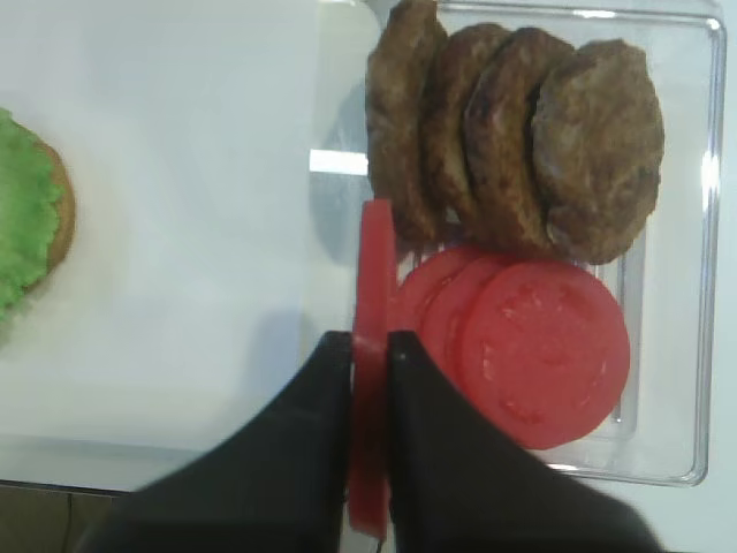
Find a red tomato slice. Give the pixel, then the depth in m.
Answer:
[375,264], 0.117 m

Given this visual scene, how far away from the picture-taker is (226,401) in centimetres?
27.5

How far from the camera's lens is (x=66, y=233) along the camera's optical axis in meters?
0.27

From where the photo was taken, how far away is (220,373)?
276 mm

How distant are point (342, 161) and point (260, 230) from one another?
0.05 meters

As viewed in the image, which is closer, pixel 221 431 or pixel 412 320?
pixel 412 320

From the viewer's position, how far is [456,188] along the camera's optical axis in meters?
0.22

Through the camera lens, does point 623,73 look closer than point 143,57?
Yes

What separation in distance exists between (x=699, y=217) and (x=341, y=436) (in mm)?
252

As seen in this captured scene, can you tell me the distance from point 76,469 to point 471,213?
8.80 inches

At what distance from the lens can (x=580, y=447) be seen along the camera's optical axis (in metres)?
0.27

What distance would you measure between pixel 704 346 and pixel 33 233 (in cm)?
31.9

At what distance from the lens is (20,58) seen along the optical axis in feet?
0.94

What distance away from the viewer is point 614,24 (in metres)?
0.28

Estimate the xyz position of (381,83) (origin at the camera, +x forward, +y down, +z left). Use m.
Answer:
(0.191, -0.060, -0.003)

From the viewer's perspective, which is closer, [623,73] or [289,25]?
[623,73]

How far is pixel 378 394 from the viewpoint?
0.11m

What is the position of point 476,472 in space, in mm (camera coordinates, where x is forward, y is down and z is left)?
(66, 25, -12)
